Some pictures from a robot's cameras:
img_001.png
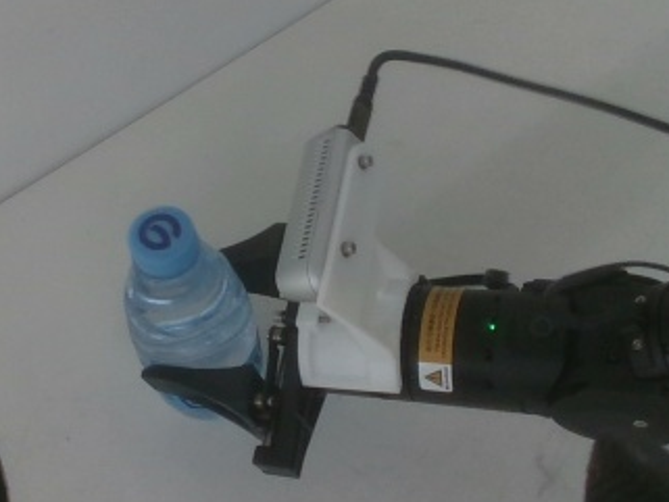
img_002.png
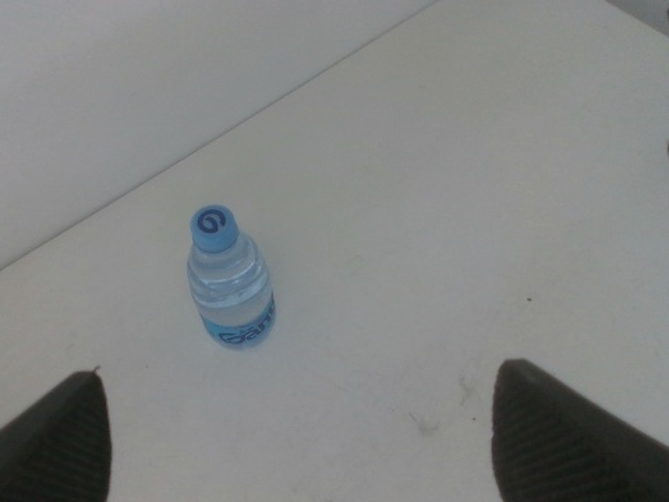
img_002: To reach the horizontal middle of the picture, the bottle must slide right.
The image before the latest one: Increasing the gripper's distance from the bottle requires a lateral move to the right.
